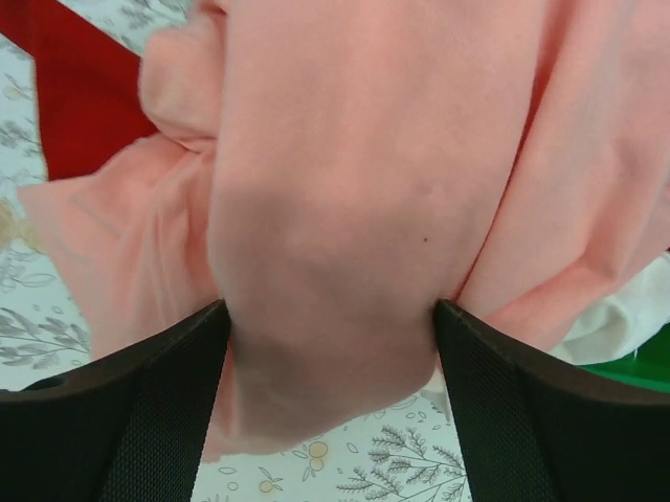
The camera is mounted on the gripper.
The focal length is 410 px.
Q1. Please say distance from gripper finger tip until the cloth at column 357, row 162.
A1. 5 centimeters.

